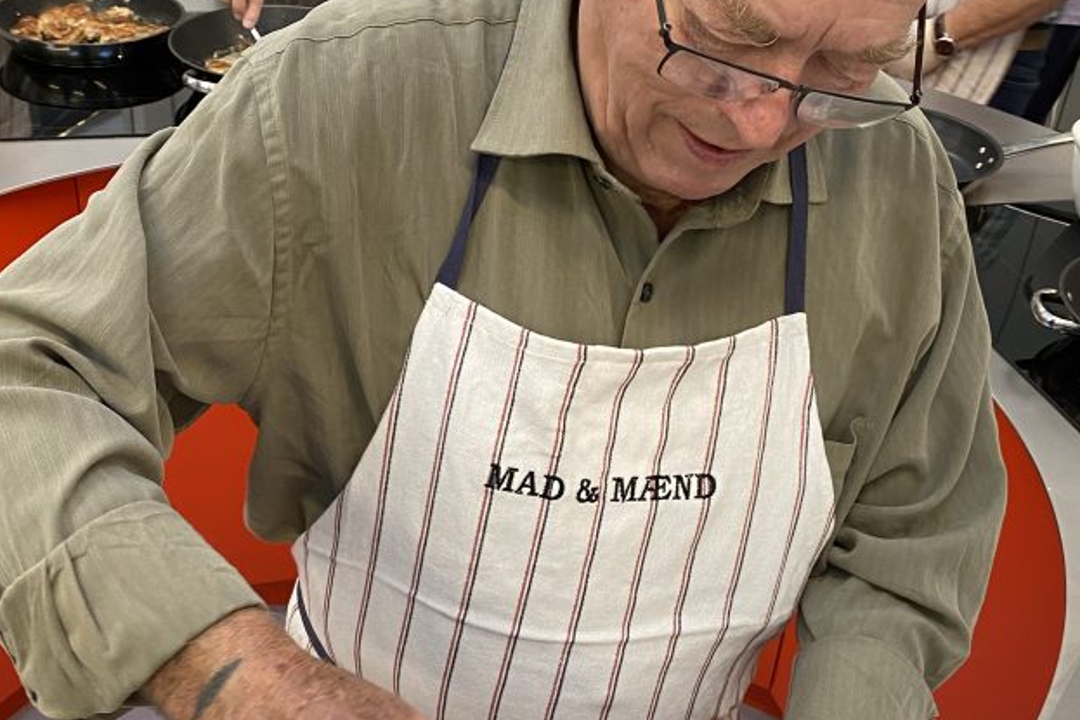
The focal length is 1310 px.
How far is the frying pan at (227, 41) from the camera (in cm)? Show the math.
Endpoints: (194, 88), (304, 6)
Physical size ≈ 24.2 cm
Size in the image = √((304 − 194)² + (88 − 6)²) = 137 px
Depth = focal length × physical size / size in the image = 1310 × 24.2 / 137 = 231.4 cm
